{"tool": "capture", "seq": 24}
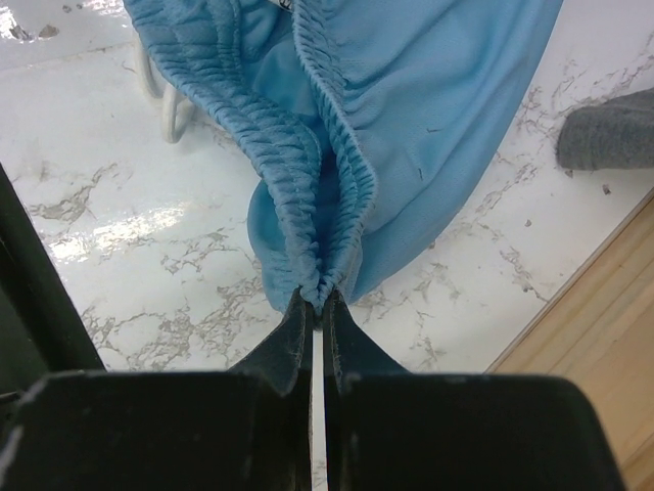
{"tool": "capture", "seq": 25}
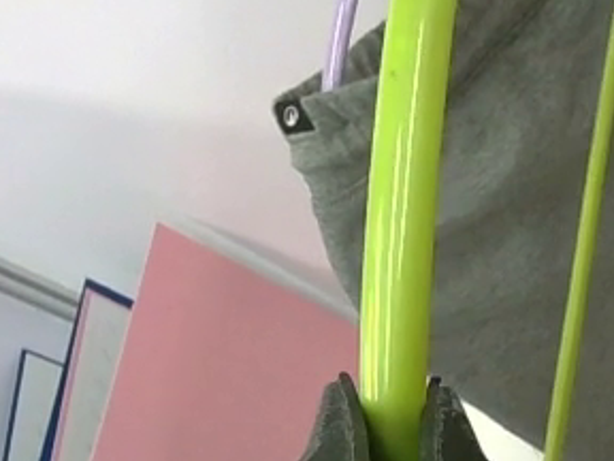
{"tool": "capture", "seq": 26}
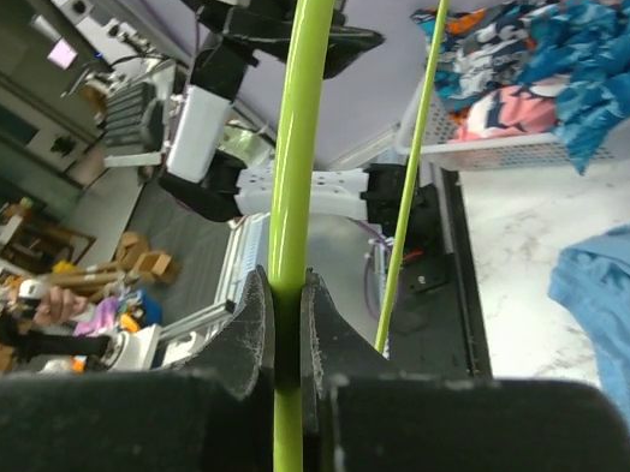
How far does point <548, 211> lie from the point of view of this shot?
24.8 inches.
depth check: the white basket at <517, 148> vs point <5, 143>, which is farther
Point <5, 143> lies farther out.
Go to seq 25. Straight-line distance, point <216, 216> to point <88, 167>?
The distance is about 5.2 inches.
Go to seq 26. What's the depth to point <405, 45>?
Somewhere near 32.7 inches.
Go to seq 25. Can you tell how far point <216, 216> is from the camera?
About 34.8 inches from the camera.
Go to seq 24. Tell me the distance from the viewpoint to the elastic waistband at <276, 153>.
Estimated at 6.6 inches.
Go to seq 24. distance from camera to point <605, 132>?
10.0 inches.
